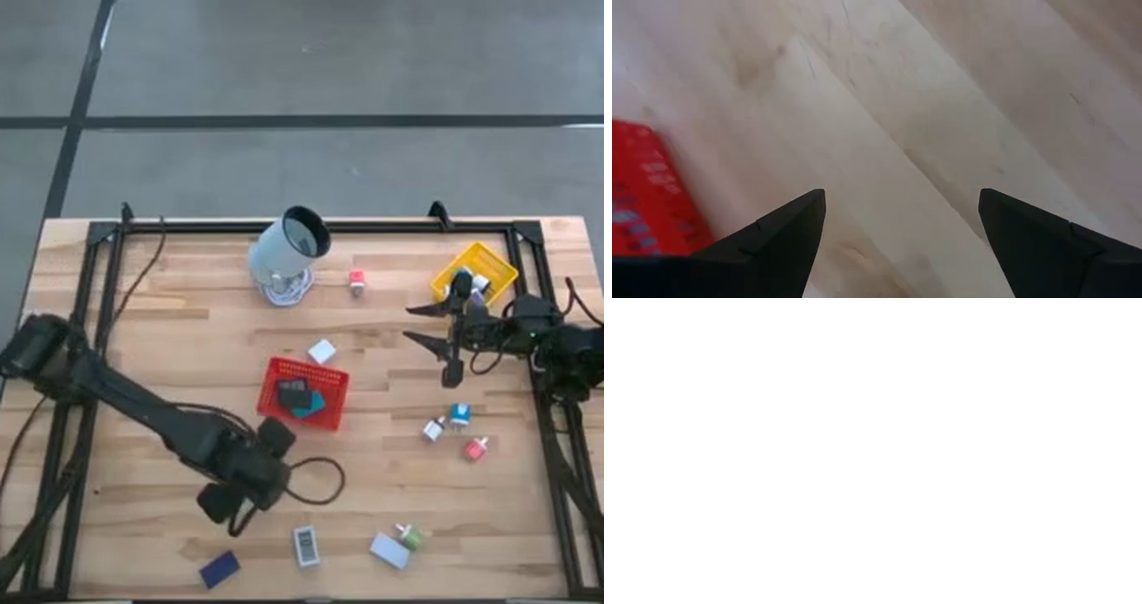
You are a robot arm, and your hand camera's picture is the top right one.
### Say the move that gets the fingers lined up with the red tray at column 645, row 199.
left by 4.6 inches and down by 0.3 inches

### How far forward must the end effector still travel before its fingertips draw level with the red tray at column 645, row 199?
approximately 0.4 inches

